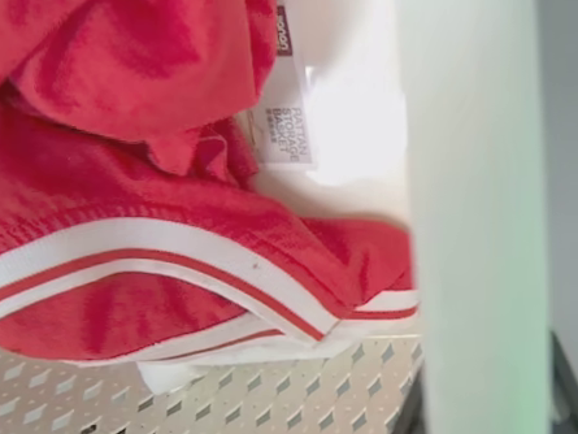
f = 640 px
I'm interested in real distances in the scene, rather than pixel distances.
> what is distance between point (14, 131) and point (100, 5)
The 3D distance between point (14, 131) and point (100, 5) comes to 53 millimeters.
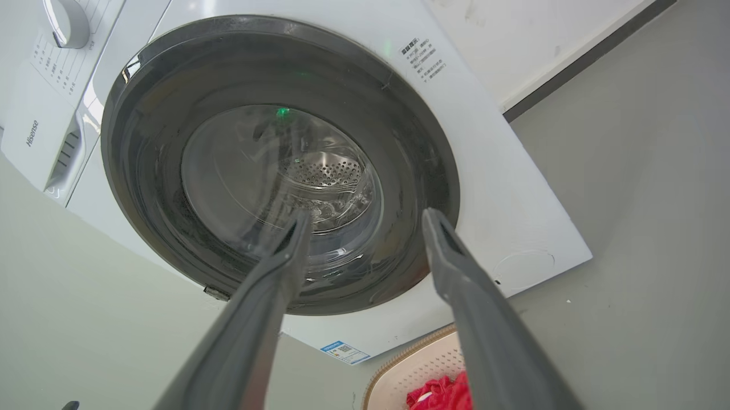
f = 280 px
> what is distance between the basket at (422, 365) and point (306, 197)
The 3D distance between the basket at (422, 365) and point (306, 197) comes to 374 millimeters.
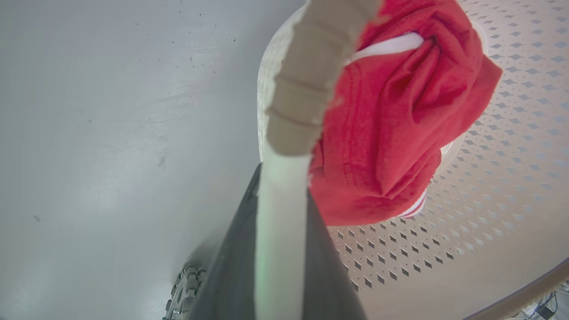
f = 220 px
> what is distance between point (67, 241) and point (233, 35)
The 3D distance between point (67, 241) and point (233, 35) comes to 464 millimeters.
